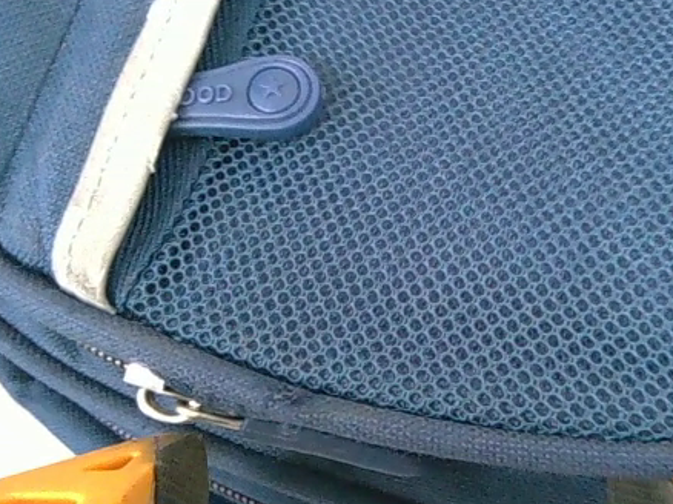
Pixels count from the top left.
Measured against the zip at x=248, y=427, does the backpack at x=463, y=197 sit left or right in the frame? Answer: Right
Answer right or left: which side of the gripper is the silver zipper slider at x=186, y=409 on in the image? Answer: Left
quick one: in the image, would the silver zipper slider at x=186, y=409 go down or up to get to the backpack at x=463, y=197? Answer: Up
